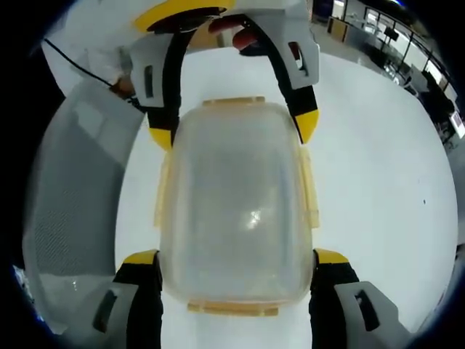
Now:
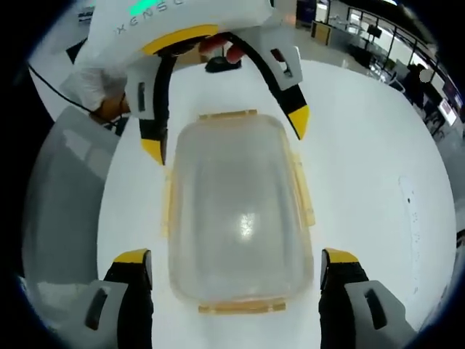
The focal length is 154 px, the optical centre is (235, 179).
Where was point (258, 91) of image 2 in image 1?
hidden
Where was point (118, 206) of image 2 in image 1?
[146, 188]
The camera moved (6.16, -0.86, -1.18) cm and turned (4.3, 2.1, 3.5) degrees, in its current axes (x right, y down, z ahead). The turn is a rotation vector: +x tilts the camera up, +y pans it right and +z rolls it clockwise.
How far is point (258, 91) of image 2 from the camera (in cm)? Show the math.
Match in image 1: hidden, so can't triangulate
Depth by eye ≈ 28.1 cm
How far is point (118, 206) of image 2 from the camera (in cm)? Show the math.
Match in image 1: (146, 188)
Lens distortion: too large to triangulate
Depth by eye ≈ 20.0 cm
